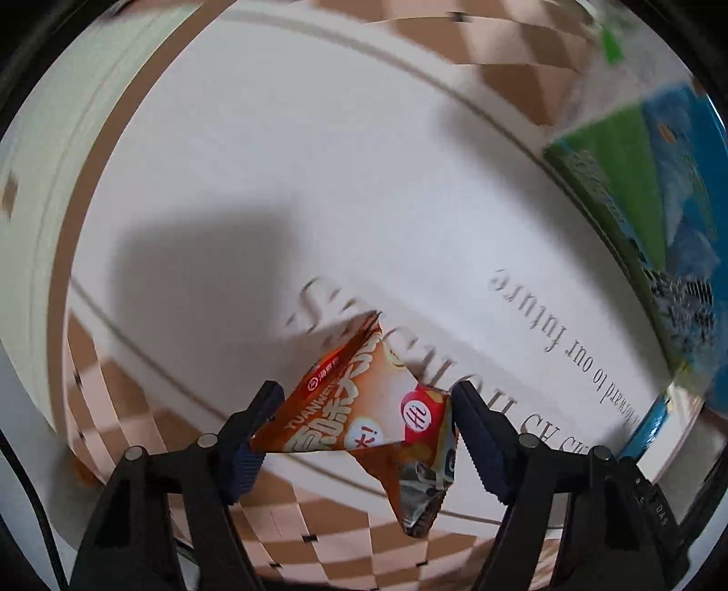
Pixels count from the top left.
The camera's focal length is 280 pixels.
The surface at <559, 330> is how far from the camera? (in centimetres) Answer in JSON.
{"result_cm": 12.7}

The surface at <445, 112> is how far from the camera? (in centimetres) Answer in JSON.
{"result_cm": 10.4}

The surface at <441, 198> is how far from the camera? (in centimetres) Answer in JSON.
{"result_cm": 11.2}

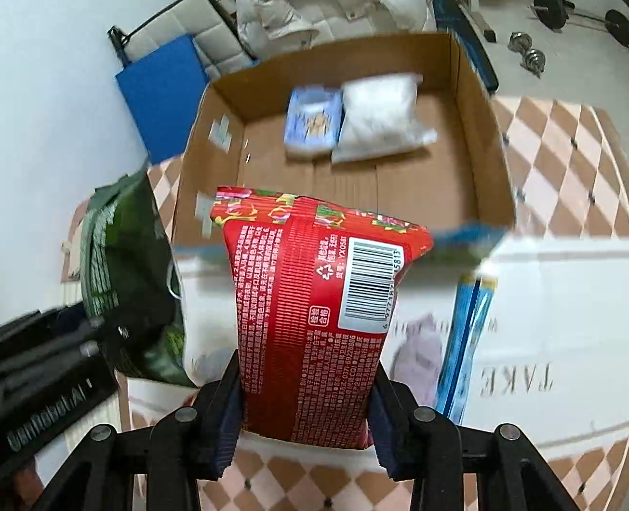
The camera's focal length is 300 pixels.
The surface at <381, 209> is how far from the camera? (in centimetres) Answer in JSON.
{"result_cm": 34.6}

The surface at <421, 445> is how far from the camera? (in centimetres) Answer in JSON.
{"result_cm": 6.3}

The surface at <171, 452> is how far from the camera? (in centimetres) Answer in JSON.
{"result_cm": 5.3}

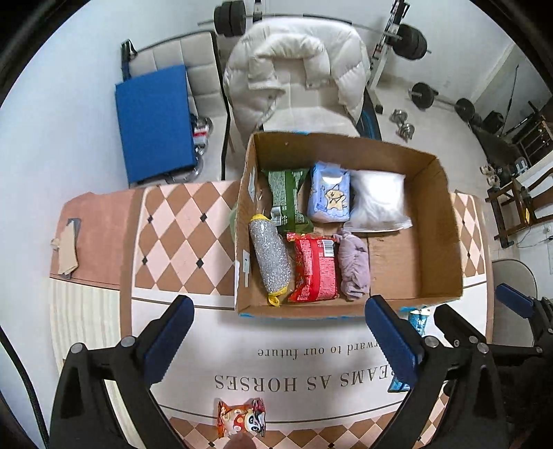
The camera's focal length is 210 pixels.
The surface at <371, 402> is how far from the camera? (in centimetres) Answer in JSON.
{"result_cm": 28.3}

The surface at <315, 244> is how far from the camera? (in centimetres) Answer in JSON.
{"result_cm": 32.2}

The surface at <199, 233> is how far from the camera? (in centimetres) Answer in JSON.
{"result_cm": 36.7}

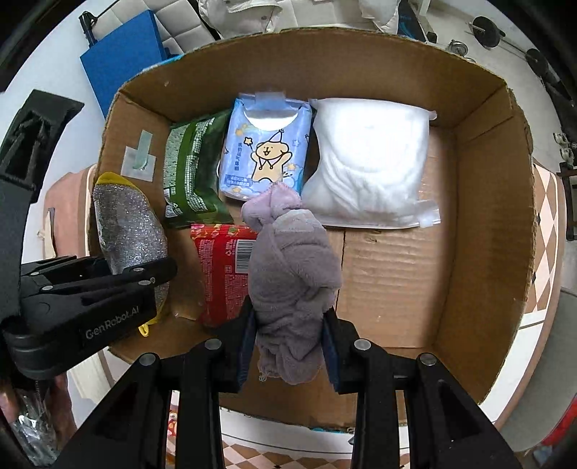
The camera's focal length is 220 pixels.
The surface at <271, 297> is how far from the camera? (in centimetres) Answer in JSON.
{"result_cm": 10.3}

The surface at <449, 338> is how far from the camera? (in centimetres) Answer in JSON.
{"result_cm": 16.5}

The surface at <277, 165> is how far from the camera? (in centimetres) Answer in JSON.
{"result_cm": 18.0}

